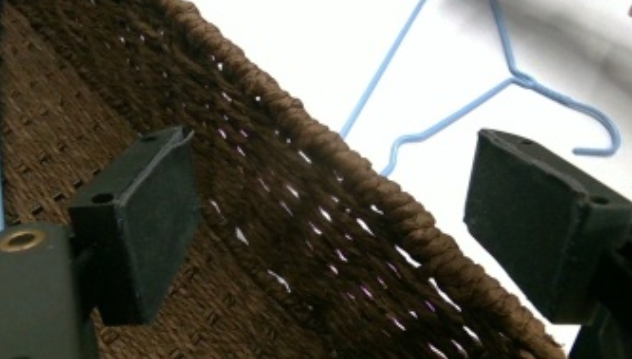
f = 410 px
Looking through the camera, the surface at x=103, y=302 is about 79 mm away.
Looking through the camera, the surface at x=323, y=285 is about 170 mm away.
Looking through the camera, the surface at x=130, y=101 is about 219 mm away.
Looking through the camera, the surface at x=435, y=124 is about 306 mm away.
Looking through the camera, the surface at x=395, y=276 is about 127 mm away.
